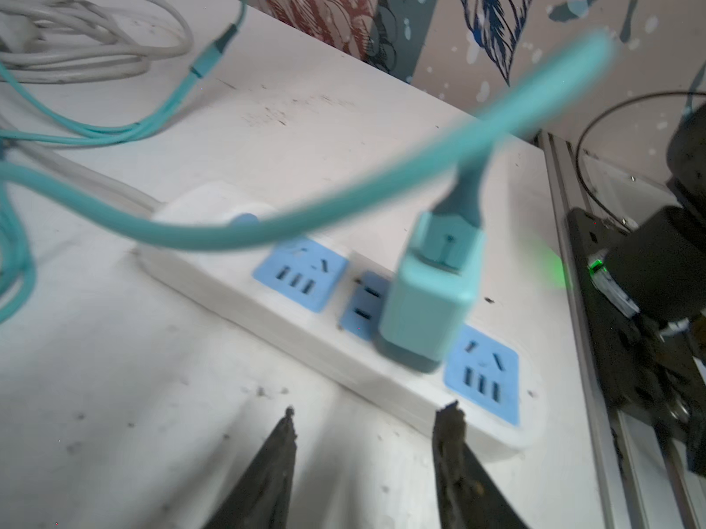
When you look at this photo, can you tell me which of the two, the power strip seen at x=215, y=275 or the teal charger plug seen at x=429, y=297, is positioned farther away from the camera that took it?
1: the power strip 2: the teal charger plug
1
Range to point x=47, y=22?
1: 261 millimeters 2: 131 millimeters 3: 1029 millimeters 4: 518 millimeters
1
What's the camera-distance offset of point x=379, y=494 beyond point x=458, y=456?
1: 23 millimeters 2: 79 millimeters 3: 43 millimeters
3
